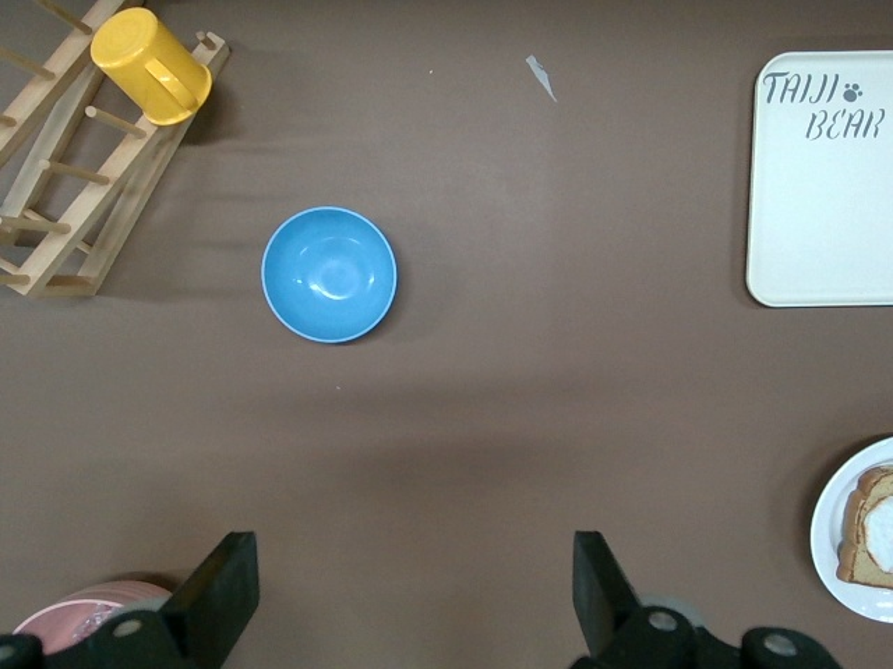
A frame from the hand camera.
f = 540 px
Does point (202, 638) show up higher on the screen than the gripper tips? no
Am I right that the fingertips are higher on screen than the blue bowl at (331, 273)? no
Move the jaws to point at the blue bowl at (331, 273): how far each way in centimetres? 11.8 cm left, 9.7 cm up
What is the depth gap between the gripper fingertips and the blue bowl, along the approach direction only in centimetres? 41.9 cm
